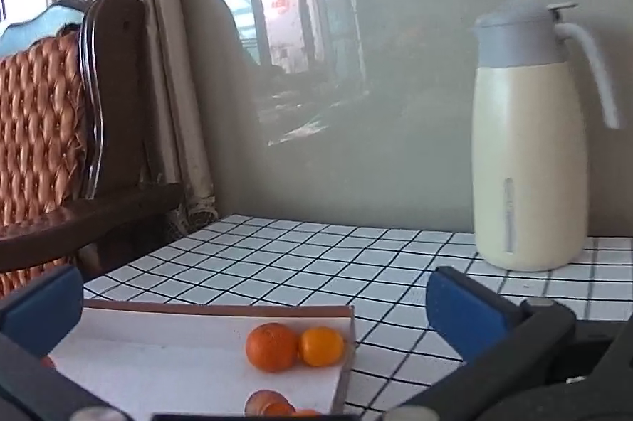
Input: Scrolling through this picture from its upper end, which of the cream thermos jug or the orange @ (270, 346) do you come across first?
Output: the cream thermos jug
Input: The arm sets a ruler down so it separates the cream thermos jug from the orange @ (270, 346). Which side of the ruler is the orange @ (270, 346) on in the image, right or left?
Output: left
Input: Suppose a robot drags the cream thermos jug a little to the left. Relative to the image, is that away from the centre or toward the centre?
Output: toward the centre
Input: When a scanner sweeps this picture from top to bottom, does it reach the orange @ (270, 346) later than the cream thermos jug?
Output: yes
